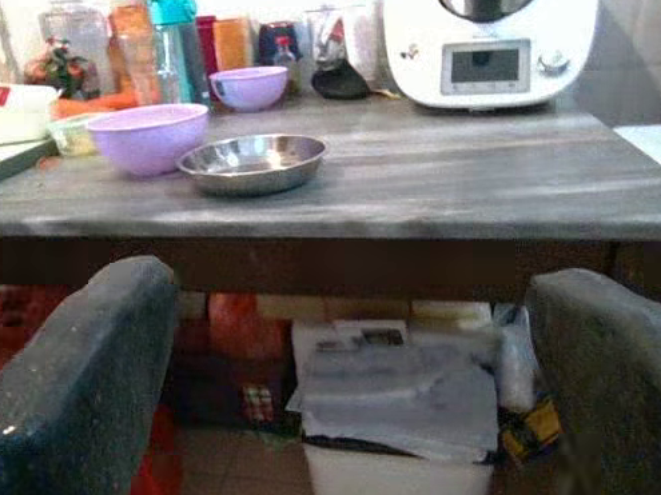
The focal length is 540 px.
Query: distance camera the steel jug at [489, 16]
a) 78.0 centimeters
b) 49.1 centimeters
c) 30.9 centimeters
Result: a)
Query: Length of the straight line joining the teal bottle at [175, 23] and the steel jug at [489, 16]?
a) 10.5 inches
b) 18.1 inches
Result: b)
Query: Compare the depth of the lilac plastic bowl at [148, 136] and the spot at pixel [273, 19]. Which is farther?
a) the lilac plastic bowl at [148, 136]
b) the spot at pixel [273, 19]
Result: b)
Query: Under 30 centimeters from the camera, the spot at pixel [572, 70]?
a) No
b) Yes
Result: a)
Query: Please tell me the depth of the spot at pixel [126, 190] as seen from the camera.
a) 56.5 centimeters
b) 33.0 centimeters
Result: a)
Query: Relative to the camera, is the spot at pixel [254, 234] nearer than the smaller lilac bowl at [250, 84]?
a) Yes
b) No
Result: a)
